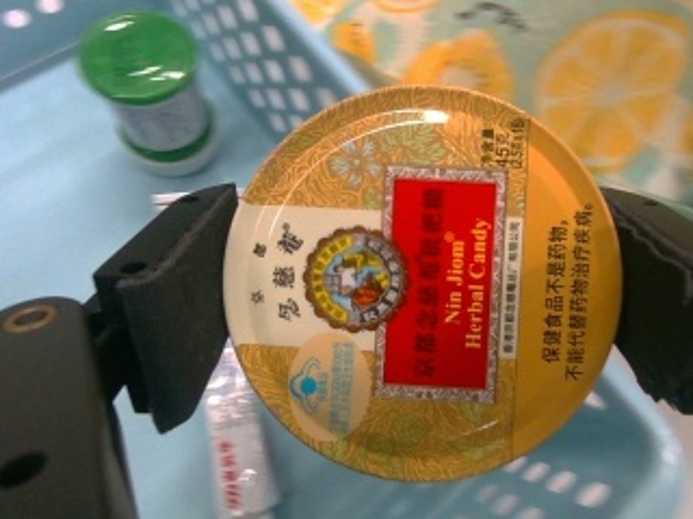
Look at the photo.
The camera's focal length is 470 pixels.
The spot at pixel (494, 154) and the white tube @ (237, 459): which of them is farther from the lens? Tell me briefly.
The white tube @ (237, 459) is the farther one.
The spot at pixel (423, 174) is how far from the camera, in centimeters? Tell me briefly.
7.3 cm or so.
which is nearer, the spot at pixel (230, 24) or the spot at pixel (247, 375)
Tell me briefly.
The spot at pixel (247, 375) is closer.
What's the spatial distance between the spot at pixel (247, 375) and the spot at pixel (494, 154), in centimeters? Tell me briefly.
Roughly 5.1 cm.
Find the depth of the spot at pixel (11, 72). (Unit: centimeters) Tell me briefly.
About 22.4 cm from the camera.
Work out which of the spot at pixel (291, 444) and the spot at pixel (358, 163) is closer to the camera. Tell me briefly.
I'd say the spot at pixel (358, 163).
